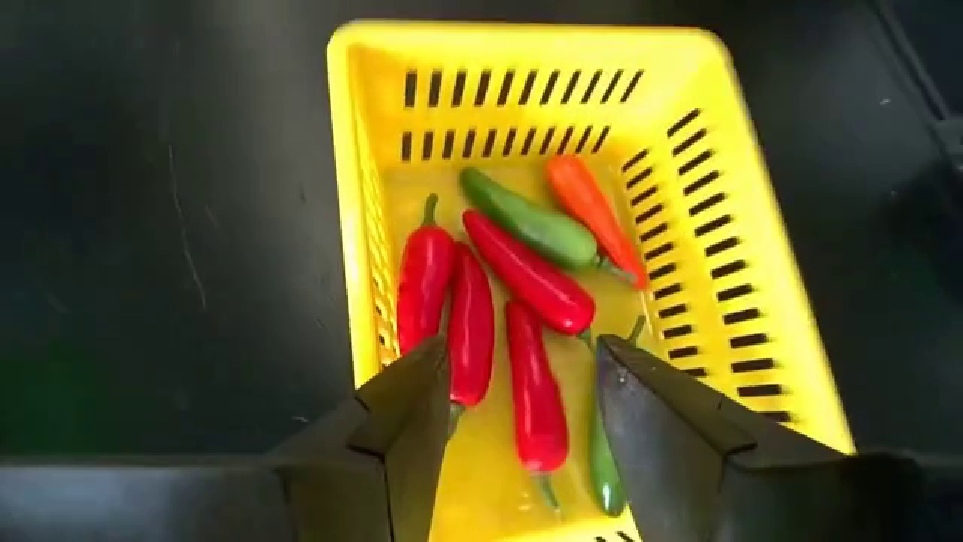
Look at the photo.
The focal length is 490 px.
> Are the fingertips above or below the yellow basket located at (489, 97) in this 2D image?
Below.
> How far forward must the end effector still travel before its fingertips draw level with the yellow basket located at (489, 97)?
5.4 centimetres.
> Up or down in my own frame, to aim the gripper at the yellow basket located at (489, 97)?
Up.
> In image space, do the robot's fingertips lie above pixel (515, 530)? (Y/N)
Y.
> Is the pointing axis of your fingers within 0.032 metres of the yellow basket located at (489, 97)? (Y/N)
N.
